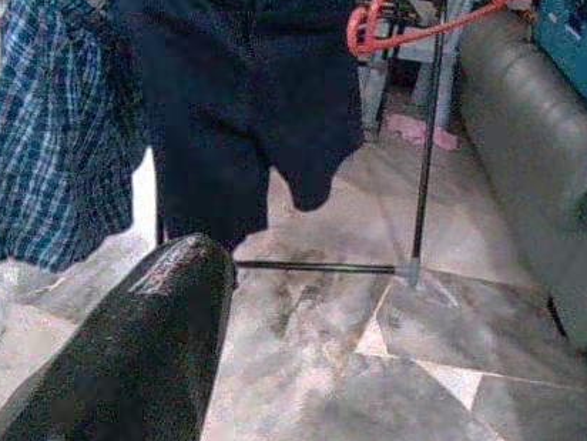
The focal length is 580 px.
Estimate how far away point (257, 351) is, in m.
1.086
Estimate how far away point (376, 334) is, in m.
1.171
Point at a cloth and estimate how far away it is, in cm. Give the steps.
Location: (64, 144)
Edge pixels: (40, 265), (88, 3)
Size in the image = sqrt((88 - 40)**2 + (265 - 3)**2) = 266 px
Actual size ~ 28.0 cm
Distance = focal length * actual size / size in the image = 580 * 28.0 / 266 = 61.1 cm
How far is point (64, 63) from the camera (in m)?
0.550
